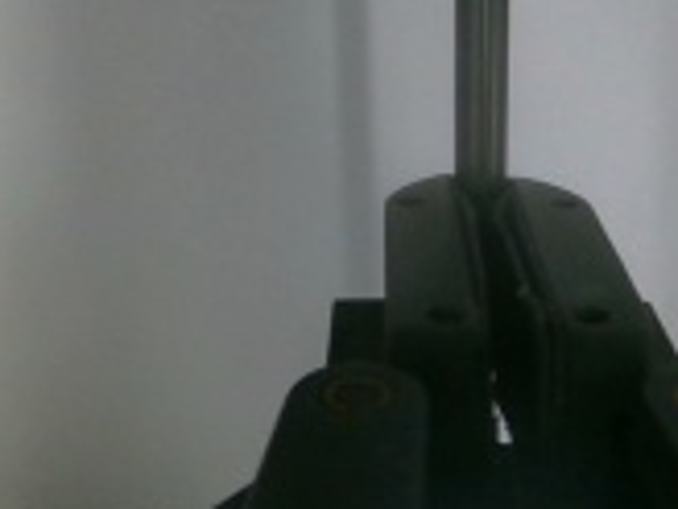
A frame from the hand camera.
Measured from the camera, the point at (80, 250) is 18.4 centimetres away.
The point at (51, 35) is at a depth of 17.7 centimetres.
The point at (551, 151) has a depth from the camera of 17.1 centimetres.
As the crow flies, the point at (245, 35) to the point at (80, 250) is 5.4 centimetres.
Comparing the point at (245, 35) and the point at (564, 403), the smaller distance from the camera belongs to the point at (564, 403).
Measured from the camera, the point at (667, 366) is 7.2 centimetres away.
